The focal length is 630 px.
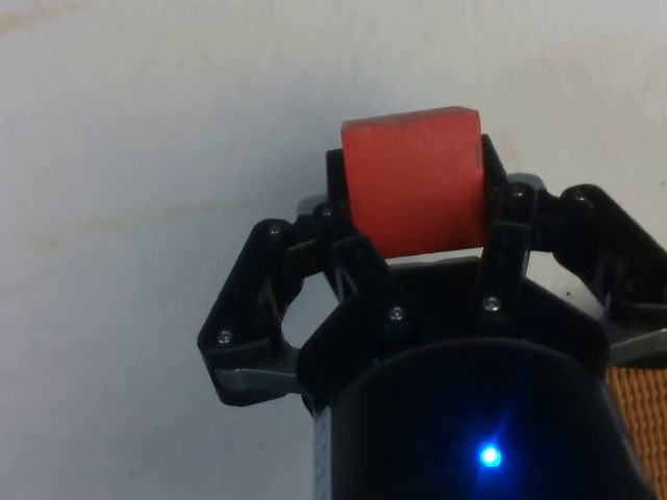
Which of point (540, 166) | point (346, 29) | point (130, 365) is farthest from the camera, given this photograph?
point (130, 365)

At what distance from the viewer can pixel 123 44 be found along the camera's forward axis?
1.135 ft

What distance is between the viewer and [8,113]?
35.8cm

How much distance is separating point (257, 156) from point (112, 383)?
18.8cm

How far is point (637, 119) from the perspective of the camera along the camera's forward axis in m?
0.37

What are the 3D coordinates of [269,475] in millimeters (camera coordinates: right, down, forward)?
(-48, 157, 466)

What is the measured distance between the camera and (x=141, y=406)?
439mm

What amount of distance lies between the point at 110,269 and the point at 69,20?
14.5 cm

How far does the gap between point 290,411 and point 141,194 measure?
18.0cm

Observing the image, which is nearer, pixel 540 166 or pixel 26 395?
pixel 540 166

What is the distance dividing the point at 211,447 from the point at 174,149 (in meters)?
0.21

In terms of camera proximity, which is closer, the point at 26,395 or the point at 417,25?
the point at 417,25

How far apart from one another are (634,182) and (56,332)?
0.37 metres

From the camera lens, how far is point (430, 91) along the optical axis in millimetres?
361

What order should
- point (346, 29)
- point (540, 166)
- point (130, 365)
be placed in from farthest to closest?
point (130, 365) > point (540, 166) > point (346, 29)

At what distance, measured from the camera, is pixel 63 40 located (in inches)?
13.53

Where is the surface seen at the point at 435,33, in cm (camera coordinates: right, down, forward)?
(5.5, -12.5, 35.0)

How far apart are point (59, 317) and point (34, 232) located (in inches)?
2.29

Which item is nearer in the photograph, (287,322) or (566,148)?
(566,148)

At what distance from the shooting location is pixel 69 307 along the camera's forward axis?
0.41 m

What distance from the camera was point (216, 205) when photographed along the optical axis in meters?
0.38

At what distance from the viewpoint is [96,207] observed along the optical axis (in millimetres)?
382

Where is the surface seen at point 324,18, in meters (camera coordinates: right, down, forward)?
(-0.006, -0.131, 0.345)
